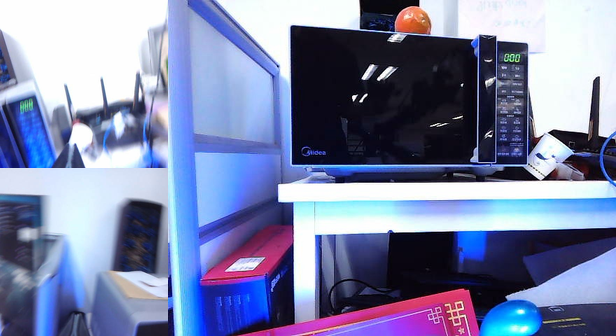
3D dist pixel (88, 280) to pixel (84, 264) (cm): 10.9
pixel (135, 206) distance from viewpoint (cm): 85.7
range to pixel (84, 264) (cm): 96.5
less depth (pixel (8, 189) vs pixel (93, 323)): pixel (93, 323)
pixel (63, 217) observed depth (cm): 89.1
